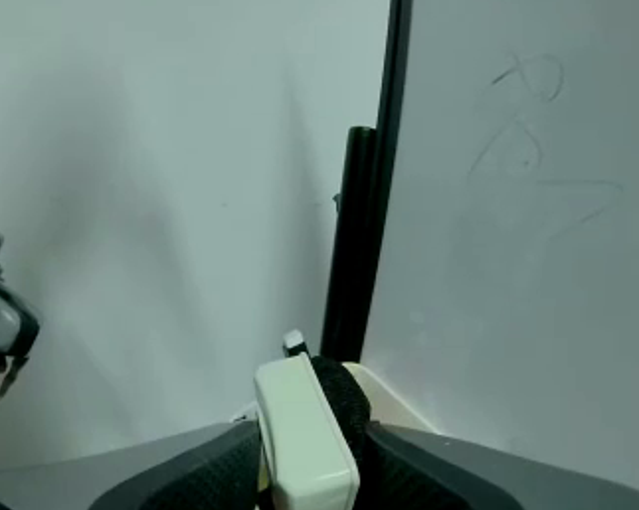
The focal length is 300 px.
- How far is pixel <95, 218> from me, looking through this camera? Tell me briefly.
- Maybe 46.9 centimeters.
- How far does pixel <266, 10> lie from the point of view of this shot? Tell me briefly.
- About 54.4 centimeters from the camera.
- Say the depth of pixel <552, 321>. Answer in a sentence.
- The depth is 9.8 centimeters.
